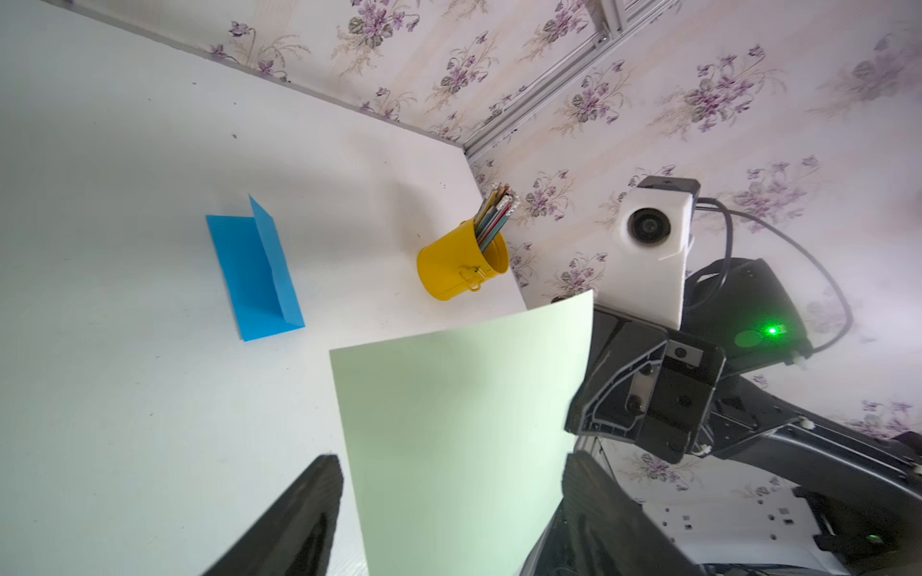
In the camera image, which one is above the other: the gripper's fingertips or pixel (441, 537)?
the gripper's fingertips
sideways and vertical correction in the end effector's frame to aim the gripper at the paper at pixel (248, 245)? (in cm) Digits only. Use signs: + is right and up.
[-20.9, -2.6]
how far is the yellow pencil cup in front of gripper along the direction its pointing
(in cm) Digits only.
37.4
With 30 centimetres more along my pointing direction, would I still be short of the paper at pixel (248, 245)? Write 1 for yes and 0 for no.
0
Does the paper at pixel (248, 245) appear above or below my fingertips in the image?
above
